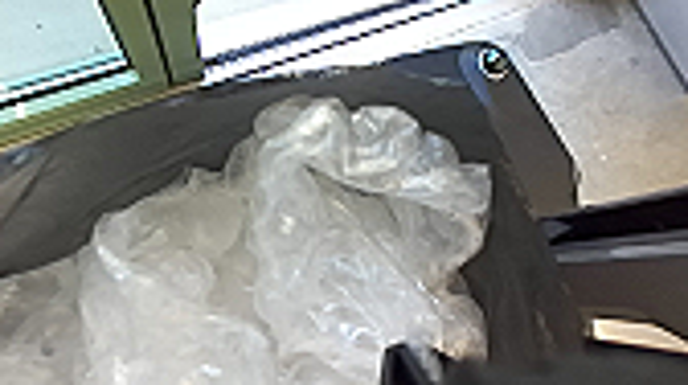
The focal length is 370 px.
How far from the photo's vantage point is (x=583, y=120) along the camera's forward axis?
1.03m

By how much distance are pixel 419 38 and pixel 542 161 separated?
1.898ft

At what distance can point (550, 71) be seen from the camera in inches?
41.71

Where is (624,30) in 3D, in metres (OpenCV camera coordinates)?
(0.863, -0.498, 1.138)

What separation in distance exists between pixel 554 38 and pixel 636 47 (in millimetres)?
275

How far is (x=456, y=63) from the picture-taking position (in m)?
0.56

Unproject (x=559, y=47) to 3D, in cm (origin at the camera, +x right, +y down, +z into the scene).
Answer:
(63.1, -42.7, 108.7)

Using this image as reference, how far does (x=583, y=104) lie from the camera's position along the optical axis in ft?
3.43

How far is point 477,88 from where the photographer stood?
563 millimetres

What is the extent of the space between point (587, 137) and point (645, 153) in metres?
0.17

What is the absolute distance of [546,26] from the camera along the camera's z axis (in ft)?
3.61

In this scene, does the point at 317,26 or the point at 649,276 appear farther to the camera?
the point at 317,26

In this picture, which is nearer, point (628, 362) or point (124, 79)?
point (628, 362)

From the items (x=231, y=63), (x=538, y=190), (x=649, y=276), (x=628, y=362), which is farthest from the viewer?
(x=231, y=63)

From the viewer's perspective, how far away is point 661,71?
1.12 m

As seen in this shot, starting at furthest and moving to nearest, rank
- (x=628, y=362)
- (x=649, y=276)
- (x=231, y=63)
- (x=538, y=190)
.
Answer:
(x=231, y=63)
(x=538, y=190)
(x=649, y=276)
(x=628, y=362)

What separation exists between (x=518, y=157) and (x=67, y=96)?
2.604ft

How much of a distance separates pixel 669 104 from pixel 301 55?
107.6 centimetres

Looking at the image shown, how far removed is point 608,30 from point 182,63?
121.5cm

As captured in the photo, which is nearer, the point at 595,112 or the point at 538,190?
the point at 538,190

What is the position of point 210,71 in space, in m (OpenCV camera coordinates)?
(-0.294, -0.268, 0.823)

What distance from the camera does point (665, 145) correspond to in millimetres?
1038

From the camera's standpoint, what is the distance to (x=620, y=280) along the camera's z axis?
0.657 feet
